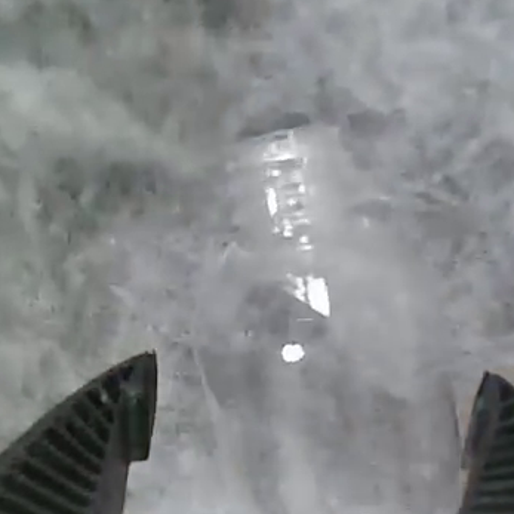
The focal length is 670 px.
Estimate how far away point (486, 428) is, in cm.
10.8
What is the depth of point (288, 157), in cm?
12.8
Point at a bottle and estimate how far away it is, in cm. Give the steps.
Position in the image: (332, 400)
Endpoints: (215, 407), (431, 356)
Size in the image = sqrt((431 - 215)^2 + (407 - 356)^2) = 222 px
Physical size ≈ 4.7 cm
Depth = focal length * physical size / size in the image = 670 * 4.7 / 222 = 14.2 cm
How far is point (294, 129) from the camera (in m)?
0.126
